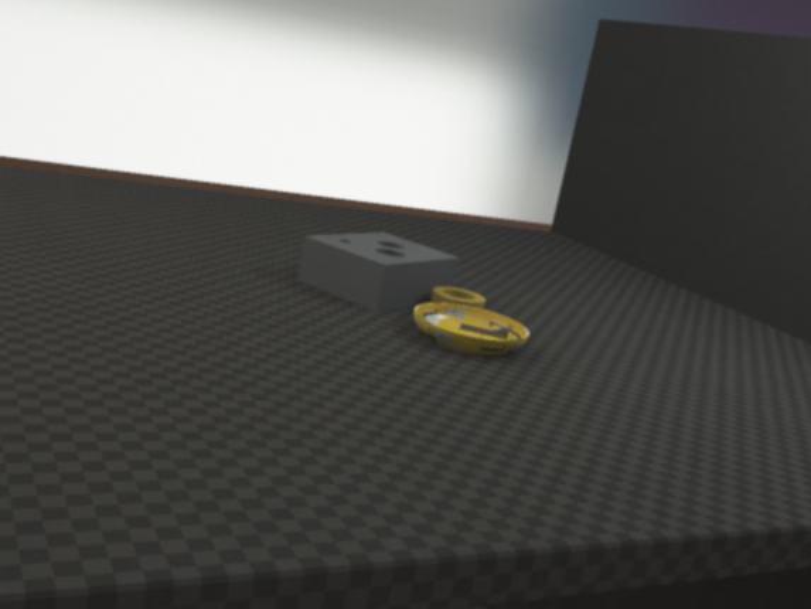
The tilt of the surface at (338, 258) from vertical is 0°.
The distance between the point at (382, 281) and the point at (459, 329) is 82 millimeters.
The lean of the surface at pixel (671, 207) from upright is 0°.
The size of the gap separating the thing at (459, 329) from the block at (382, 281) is 39 millimeters.
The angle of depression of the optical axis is 14°.
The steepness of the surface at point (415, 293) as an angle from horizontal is 90°.
